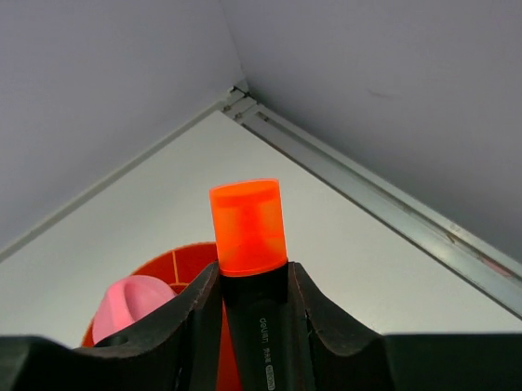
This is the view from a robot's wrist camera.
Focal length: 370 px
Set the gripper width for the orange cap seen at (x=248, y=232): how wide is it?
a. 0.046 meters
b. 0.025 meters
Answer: b. 0.025 meters
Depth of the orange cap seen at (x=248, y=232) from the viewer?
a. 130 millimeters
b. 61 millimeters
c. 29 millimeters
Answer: a. 130 millimeters
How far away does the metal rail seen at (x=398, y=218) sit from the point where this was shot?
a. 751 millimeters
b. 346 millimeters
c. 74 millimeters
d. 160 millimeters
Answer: b. 346 millimeters
